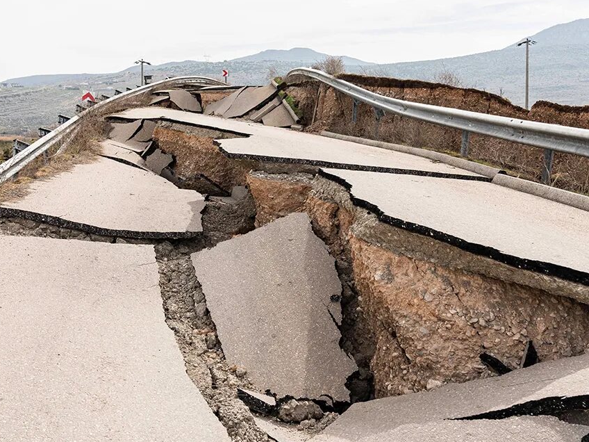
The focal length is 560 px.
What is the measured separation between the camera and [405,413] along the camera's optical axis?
3.00 metres

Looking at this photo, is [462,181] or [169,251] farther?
[462,181]

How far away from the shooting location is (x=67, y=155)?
8200 millimetres

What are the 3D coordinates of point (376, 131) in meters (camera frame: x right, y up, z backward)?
(1.39, 1.51, -9.48)

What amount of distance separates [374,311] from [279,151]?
11.0 feet

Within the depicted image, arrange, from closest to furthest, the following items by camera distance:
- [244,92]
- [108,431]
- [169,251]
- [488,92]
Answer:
[108,431] < [169,251] < [488,92] < [244,92]

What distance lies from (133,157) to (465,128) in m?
5.33

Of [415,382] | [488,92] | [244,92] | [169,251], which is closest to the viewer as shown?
[415,382]

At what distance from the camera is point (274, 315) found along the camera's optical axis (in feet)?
13.0

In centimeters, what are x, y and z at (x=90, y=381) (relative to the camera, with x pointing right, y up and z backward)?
(-104, -82, -289)

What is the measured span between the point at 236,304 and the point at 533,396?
2.13 metres

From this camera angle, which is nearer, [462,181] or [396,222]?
[396,222]

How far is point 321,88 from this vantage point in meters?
12.6

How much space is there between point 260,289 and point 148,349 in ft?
3.63

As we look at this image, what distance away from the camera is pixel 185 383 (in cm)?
303

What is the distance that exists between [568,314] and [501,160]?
15.5 feet

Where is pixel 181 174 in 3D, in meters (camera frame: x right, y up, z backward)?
(-1.75, 0.72, -8.72)

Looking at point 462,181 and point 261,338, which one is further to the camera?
point 462,181

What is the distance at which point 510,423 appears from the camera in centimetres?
244

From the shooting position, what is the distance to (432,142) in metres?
9.07

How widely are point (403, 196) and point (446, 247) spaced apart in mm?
1291

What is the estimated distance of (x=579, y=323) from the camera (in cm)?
304

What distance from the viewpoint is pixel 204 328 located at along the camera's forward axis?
3827 mm
